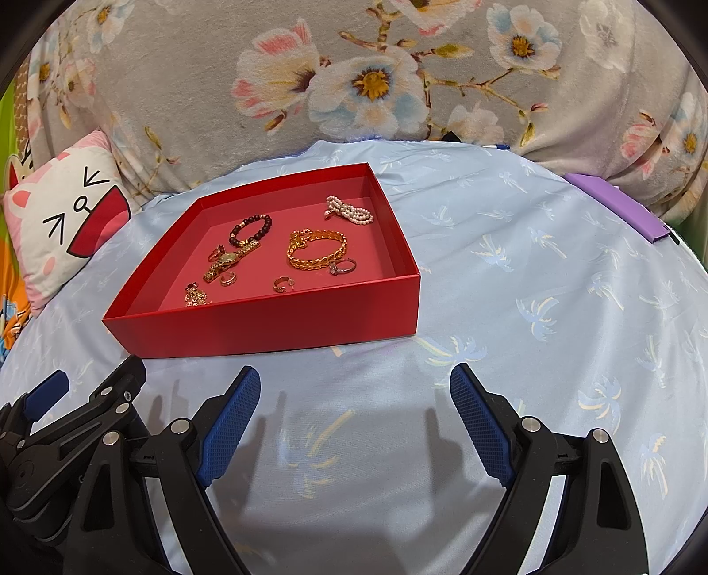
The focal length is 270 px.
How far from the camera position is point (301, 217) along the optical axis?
0.33m

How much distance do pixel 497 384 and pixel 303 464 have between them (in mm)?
119

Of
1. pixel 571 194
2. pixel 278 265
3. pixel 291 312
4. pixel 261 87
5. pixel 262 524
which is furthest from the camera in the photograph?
pixel 261 87

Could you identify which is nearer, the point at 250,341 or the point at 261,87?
the point at 250,341

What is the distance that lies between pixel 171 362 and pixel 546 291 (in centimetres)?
31.5

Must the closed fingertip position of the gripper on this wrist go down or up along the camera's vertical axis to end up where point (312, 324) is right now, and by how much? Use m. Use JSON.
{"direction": "up", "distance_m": 0.020}

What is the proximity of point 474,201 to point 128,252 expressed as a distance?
0.55 meters

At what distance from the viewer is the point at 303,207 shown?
1.142 ft

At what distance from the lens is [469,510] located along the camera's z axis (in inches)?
3.65

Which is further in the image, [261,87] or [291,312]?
[261,87]

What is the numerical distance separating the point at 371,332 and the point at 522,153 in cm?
53.4

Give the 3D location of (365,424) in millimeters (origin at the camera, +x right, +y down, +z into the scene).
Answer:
(5, 69, 137)

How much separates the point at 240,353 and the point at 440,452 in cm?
14.3

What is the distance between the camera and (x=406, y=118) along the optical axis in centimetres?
44.8

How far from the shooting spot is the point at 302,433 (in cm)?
13.5

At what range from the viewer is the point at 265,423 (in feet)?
0.46

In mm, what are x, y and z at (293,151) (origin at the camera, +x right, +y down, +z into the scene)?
(-130, -304, 503)

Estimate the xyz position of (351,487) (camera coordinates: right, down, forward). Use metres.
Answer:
(-0.002, 0.093, 0.111)

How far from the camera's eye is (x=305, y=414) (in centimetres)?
14.4

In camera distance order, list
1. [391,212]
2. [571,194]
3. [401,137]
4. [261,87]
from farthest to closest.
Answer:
[401,137], [261,87], [571,194], [391,212]

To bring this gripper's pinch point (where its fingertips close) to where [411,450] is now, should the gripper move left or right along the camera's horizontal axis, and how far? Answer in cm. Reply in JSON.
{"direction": "right", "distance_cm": 2.8}

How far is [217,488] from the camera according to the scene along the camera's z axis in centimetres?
10.9

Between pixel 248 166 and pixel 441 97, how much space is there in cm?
41.2

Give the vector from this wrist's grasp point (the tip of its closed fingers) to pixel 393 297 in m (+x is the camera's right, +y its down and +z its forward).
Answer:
(0.020, -0.036, 0.025)

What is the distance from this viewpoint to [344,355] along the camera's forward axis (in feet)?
0.57

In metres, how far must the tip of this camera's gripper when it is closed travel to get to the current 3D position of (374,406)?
0.03

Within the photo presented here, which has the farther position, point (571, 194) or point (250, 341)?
point (571, 194)
